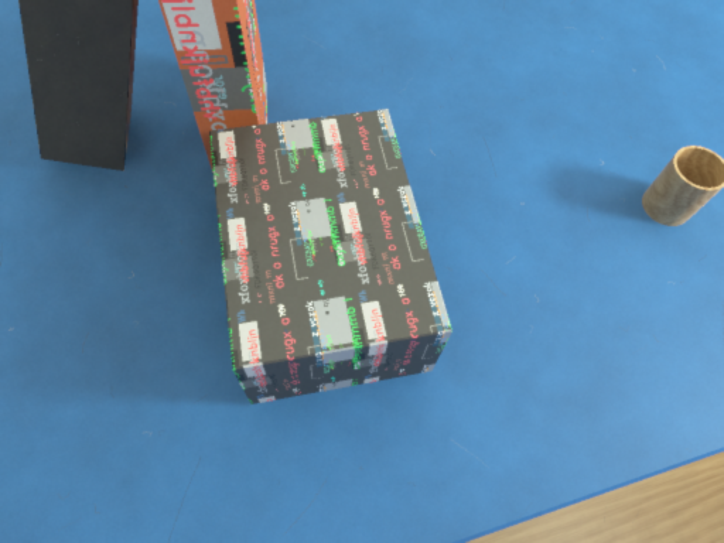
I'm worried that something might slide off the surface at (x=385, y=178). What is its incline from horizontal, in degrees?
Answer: about 0°
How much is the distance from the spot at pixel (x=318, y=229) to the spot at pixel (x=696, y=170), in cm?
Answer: about 24.2 cm
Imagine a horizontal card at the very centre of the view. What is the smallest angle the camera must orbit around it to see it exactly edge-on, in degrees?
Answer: about 63°
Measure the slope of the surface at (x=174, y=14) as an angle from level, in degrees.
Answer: about 90°
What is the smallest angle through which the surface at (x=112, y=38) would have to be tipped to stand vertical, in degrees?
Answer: about 0°
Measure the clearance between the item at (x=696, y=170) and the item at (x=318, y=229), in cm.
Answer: about 16.1 cm
